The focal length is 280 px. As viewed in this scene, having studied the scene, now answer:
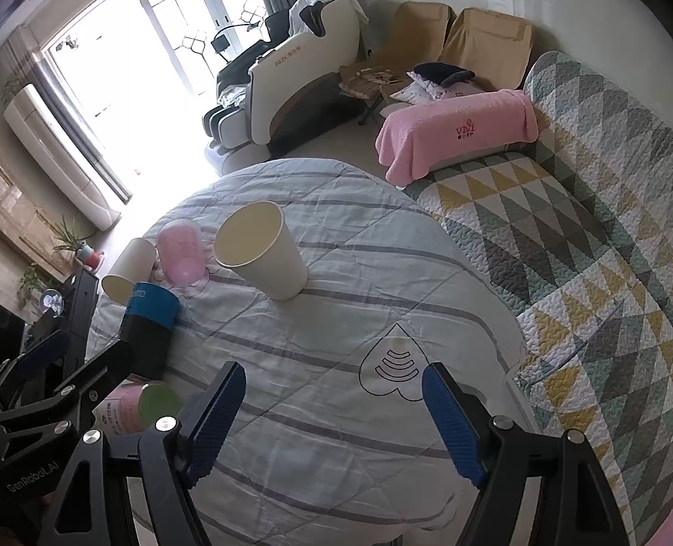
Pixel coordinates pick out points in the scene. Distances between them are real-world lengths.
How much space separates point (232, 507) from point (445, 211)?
80.1cm

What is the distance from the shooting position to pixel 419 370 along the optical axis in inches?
8.71

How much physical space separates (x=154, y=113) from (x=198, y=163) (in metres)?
0.993

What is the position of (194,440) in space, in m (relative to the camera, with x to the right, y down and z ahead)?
(-0.040, 0.046, 0.062)

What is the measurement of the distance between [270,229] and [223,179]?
0.282 m

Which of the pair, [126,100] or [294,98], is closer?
[294,98]

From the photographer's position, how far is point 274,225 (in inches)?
9.70

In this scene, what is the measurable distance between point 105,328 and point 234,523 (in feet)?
1.157

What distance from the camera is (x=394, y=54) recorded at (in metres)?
1.420

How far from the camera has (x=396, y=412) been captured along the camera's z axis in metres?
0.206

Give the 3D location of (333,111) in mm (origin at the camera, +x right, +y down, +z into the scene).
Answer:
(-20, -1120, 1733)

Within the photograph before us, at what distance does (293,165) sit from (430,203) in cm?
50.6

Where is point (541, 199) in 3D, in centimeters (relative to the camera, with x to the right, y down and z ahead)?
(65.2, -24.8, 71.2)

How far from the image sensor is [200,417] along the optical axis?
71 mm

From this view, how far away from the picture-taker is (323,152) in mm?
1692

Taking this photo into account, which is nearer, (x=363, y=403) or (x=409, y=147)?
(x=363, y=403)

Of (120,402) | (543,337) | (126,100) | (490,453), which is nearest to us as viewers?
(490,453)

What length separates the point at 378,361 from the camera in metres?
0.234

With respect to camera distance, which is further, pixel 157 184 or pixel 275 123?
pixel 157 184

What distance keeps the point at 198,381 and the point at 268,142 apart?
5.534ft

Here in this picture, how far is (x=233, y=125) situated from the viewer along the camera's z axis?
4.781 ft

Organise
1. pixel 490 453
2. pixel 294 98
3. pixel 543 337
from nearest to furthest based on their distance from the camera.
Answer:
pixel 490 453 → pixel 543 337 → pixel 294 98

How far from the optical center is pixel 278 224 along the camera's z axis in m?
0.244
